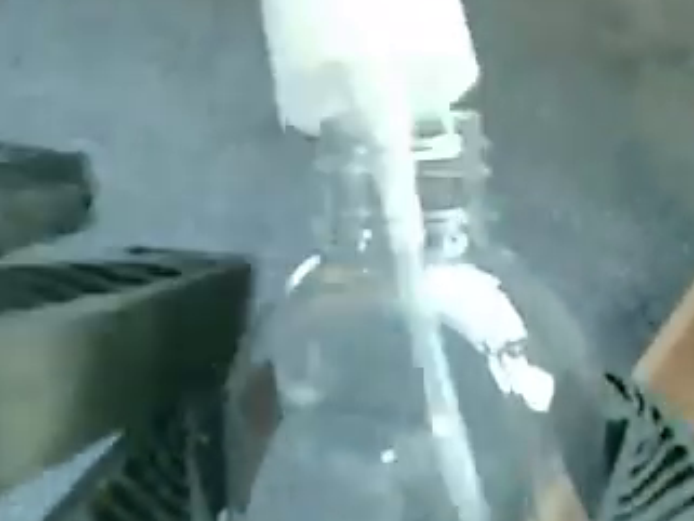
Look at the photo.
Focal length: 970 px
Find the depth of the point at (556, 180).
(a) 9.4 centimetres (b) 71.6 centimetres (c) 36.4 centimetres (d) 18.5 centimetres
(c) 36.4 centimetres
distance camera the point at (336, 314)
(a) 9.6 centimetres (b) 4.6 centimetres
(a) 9.6 centimetres
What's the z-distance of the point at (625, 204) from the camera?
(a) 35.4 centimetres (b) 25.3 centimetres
(a) 35.4 centimetres
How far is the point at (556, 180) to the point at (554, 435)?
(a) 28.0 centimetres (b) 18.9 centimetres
(a) 28.0 centimetres
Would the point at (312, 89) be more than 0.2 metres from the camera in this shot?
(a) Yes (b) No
(b) No
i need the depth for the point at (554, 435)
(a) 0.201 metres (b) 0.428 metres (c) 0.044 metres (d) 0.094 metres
(d) 0.094 metres
